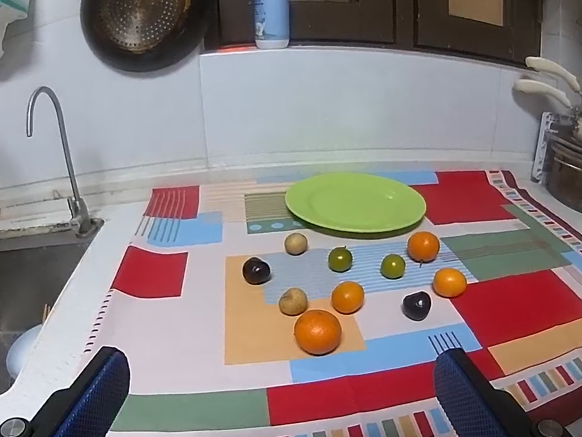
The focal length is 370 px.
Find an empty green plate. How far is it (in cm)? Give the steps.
Location: (356, 202)
Opposite edges: (284, 199), (426, 209)
Apparent size = sqrt((426 - 284)^2 + (209 - 199)^2) = 142 px
True size: about 21.8 cm
Depth = focal length * true size / apparent size = 370 * 21.8 / 142 = 56.8 cm
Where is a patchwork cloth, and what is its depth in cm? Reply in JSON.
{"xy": [521, 306], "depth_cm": 35.3}
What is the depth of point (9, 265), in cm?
54.8
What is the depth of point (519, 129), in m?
0.668
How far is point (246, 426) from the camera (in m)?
0.253
